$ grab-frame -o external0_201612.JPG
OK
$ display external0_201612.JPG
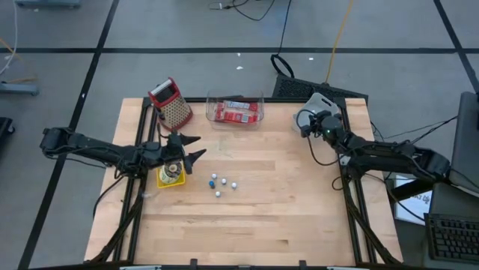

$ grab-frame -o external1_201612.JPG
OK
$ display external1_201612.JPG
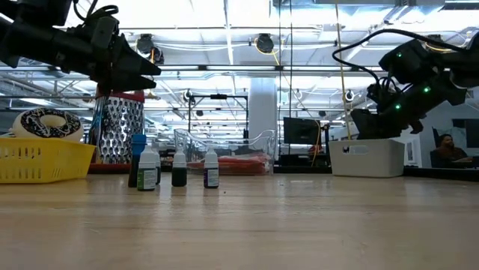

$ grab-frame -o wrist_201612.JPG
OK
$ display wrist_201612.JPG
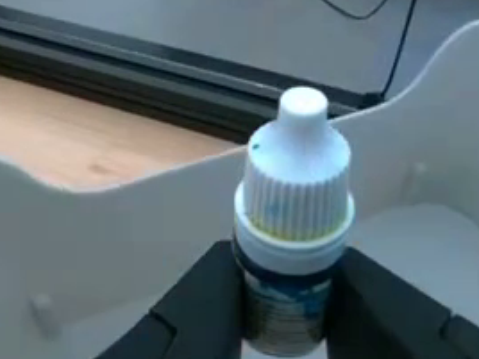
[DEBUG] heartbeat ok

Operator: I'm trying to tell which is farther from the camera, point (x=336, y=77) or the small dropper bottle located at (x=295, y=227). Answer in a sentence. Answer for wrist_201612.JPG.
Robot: Of point (x=336, y=77) and the small dropper bottle located at (x=295, y=227), the one with the larger depth is point (x=336, y=77).
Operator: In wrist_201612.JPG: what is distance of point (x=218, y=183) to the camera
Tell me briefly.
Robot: The distance from the camera to point (x=218, y=183) is 17.6 centimetres.
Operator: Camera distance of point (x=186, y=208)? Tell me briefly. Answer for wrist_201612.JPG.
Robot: The range from the camera to point (x=186, y=208) is 17.7 centimetres.
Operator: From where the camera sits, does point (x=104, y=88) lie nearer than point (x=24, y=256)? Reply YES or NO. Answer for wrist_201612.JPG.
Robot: NO
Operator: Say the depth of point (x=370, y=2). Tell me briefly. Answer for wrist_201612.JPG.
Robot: From the lens, point (x=370, y=2) is about 202.6 centimetres away.
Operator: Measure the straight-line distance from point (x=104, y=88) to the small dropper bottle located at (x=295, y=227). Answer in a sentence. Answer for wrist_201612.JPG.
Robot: The 3D distance between point (x=104, y=88) and the small dropper bottle located at (x=295, y=227) comes to 20.6 centimetres.
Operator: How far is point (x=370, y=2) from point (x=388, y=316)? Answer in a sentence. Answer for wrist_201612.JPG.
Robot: The vector from point (x=370, y=2) to point (x=388, y=316) has a length of 209.9 centimetres.
